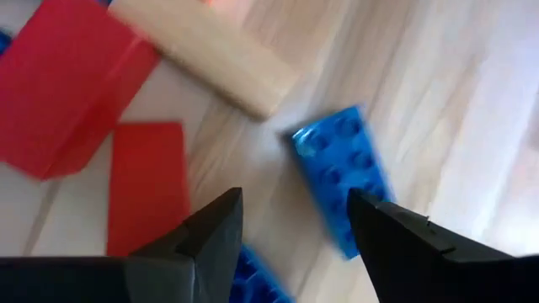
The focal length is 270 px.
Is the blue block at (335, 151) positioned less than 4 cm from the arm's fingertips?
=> Yes
